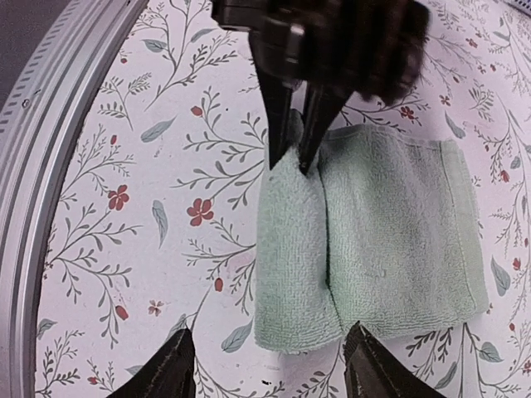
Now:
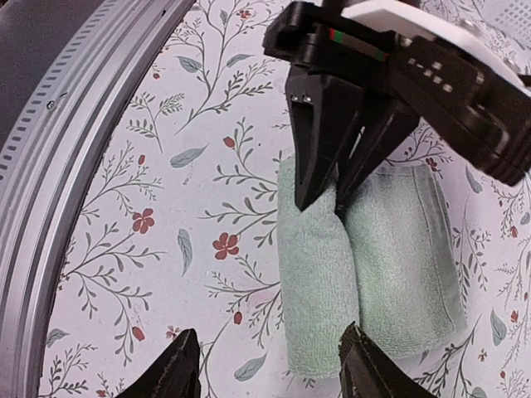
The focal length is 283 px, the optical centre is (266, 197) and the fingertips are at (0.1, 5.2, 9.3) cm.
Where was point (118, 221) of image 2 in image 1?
[94, 202]
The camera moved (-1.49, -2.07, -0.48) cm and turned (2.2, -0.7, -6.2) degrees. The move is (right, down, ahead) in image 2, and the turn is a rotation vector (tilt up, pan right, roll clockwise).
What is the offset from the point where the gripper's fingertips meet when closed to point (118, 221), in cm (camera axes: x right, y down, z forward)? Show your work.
In image 1: (94, 202)
Lens distortion: too large to triangulate
Depth ≈ 18.7 cm
Right of the camera ≈ -10.9 cm
Down from the camera ≈ 1.8 cm
From the fingertips = (right, down, depth) - fingertips = (-10.9, 1.8, 18.7) - (0.1, 5.2, 9.3) = (-11.0, -3.4, 9.4) cm
Is that point where the fingertips would close? no
